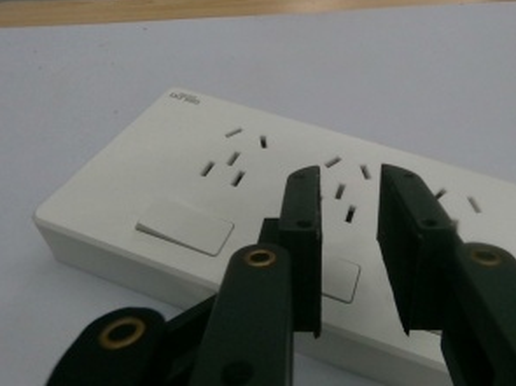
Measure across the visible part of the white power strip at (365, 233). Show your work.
Physical size ≈ 8.6 cm
Opposite edges: (328, 360), (390, 149)
Apparent size = √((390 - 328)² + (360 - 149)²) = 220 px
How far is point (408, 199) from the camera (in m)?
0.084
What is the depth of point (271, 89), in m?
0.228
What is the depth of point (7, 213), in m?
0.151
